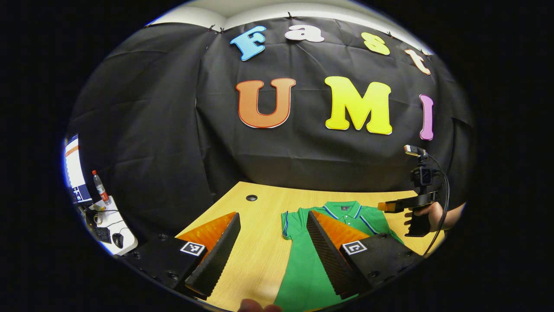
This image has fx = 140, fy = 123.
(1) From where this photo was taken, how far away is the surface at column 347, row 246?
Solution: It's about 0.064 meters away.
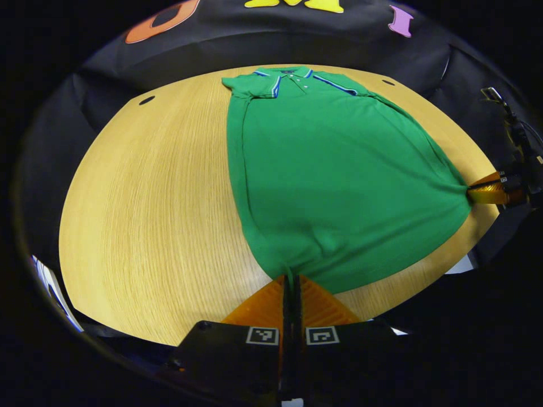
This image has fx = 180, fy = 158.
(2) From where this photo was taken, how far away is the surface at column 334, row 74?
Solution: It's about 0.356 meters away.
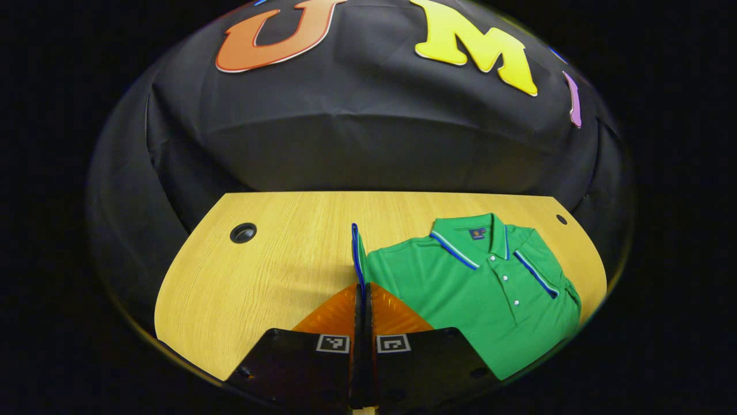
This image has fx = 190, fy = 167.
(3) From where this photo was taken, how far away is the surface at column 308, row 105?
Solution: It's about 0.260 meters away.
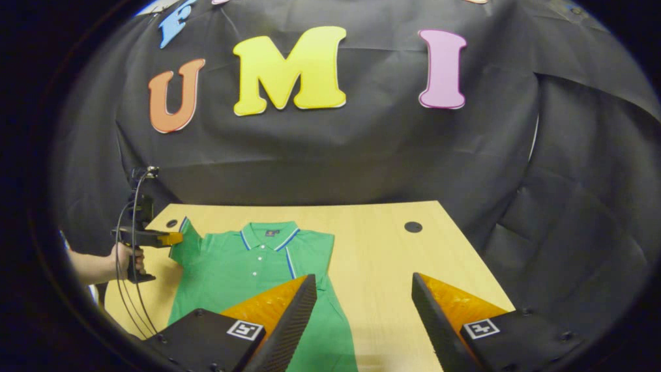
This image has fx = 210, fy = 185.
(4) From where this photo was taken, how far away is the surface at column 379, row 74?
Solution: It's about 0.500 meters away.
